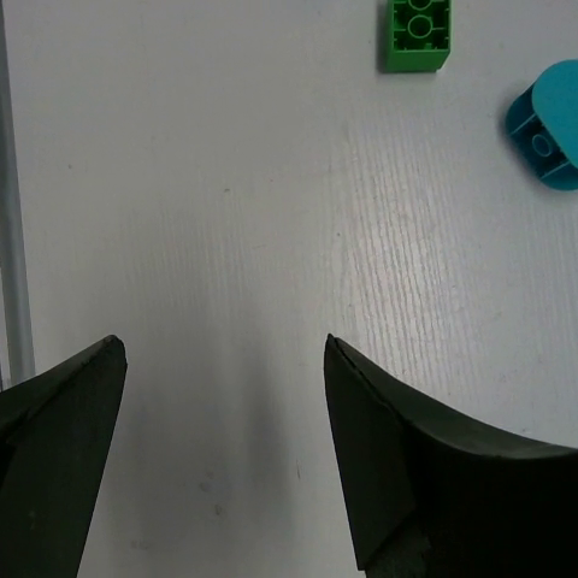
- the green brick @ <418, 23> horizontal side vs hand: Right
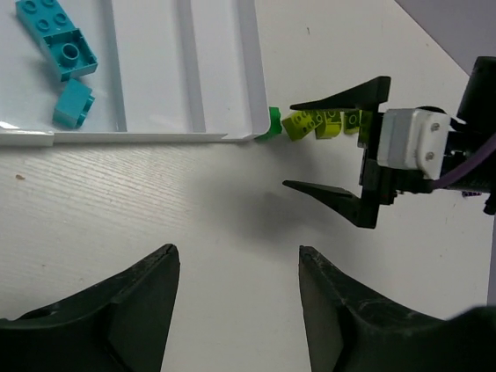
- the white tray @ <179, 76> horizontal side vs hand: Left
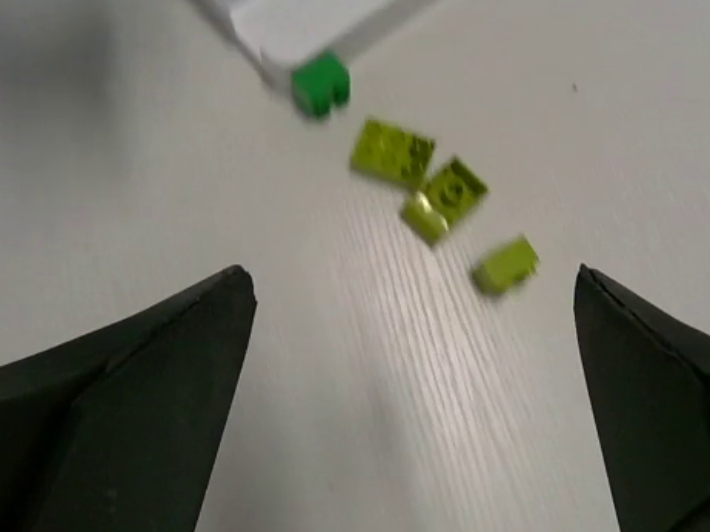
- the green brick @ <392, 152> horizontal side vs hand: Left
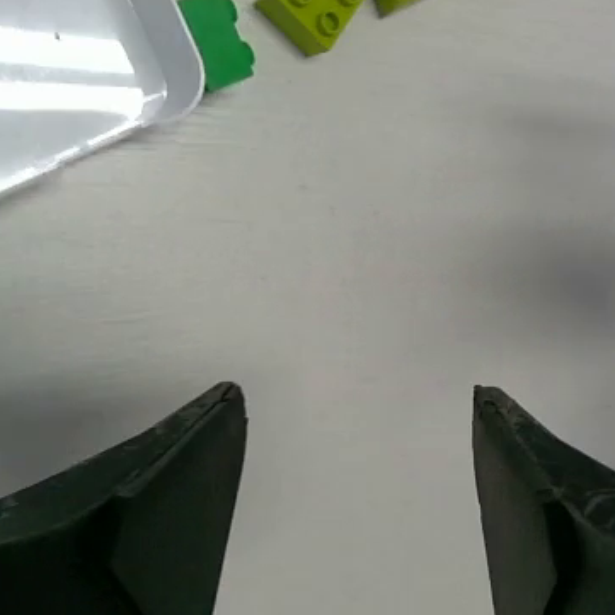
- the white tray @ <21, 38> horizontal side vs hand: Left
